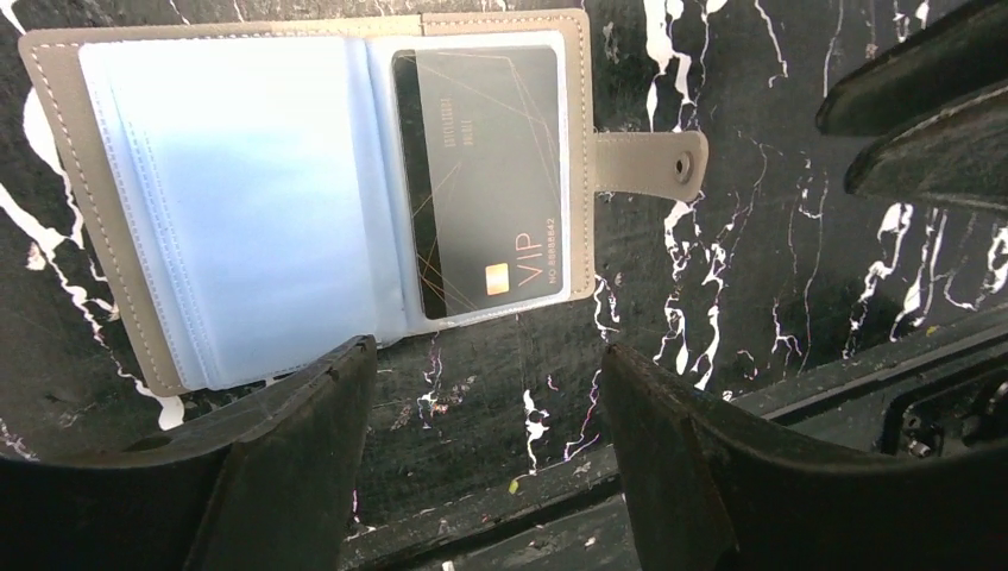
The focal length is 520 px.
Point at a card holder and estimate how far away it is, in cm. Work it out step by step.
Location: (239, 190)
Opposite edges: (82, 213), (698, 188)
Size in pixels = sqrt((698 - 82)^2 + (213 - 188)^2) = 617 px
True size ≈ 17.5 cm
Depth = focal length * true size / size in pixels = 520 * 17.5 / 617 = 14.7 cm
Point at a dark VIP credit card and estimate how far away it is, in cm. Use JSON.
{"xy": [489, 179], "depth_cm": 17.2}
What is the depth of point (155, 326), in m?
0.152
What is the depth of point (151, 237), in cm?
13.5
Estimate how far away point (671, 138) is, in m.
0.163
